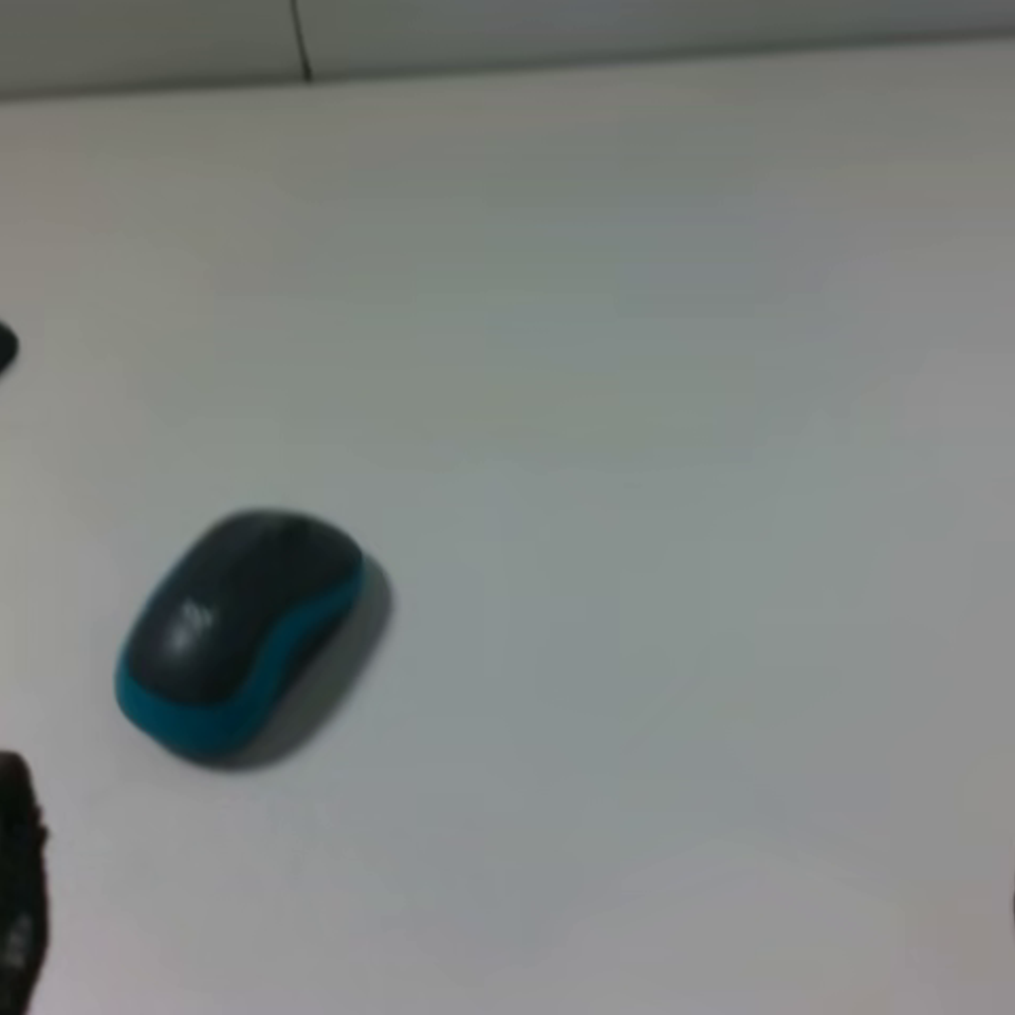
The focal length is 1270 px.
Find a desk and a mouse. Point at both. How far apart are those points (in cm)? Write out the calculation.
Desk: pixel (760, 318), depth ≈ 55.6 cm
Mouse: pixel (242, 631), depth ≈ 40.2 cm
Offset in the image plane ≈ 23.2 cm
Depth offset = 55.6 − 40.2 = 15.4 cm
Total distance = √(offset in the image plane² + depth offset²) = √(23.2² + 15.4²) = 27.8 cm
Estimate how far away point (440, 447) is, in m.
0.513
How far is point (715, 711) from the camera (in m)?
0.419
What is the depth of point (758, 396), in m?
0.522
